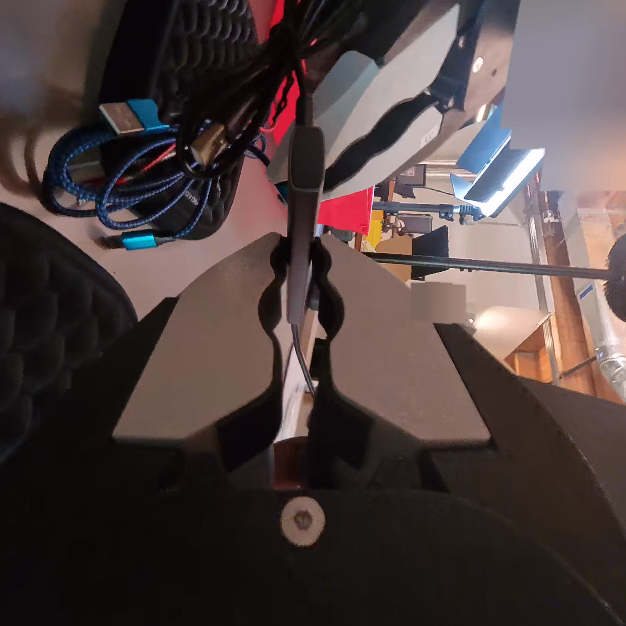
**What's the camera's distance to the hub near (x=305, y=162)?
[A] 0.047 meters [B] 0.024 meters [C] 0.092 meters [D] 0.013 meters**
[C] 0.092 meters

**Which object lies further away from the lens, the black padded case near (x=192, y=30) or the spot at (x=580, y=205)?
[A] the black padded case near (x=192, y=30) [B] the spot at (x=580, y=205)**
[B] the spot at (x=580, y=205)

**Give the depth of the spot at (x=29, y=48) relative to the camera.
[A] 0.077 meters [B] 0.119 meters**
[B] 0.119 meters

